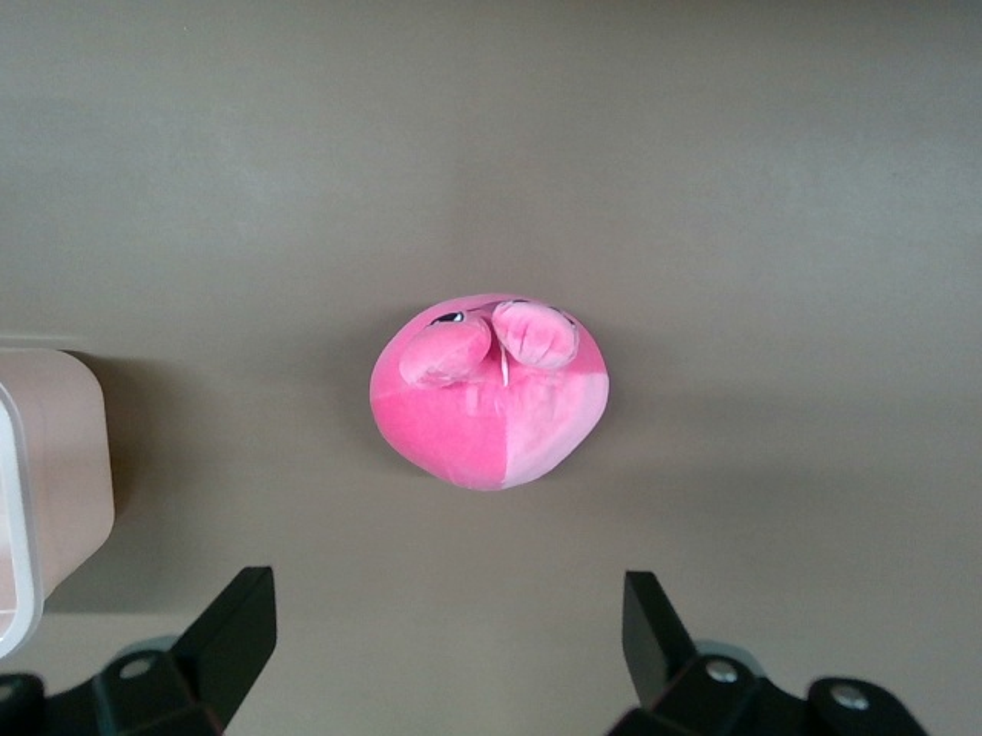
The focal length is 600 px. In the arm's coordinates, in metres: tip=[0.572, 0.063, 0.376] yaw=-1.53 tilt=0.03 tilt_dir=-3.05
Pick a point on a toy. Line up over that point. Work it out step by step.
Toy: pixel (488, 390)
Where the gripper would land: (474, 409)
Gap right in the picture ~ 0.010 m
Gap up in the picture ~ 0.014 m
Picture right, in the arm's axes = (cos(yaw), sin(yaw)) = (cos(-1.53), sin(-1.53)) = (0.041, -0.999)
Picture up, in the arm's axes = (-sin(yaw), cos(yaw)) = (0.999, 0.041)
Move = gap right * picture right + gap up * picture up = 0.010 * (0.041, -0.999) + 0.014 * (0.999, 0.041) = (0.014, -0.009) m
New position = tip + move = (0.572, 0.063) + (0.014, -0.009) = (0.586, 0.054) m
Distance to move = sqrt(0.014**2 + (-0.009)**2) = 0.017 m
Lined up already (within 0.02 m)? 0.017 < 0.02, so yes
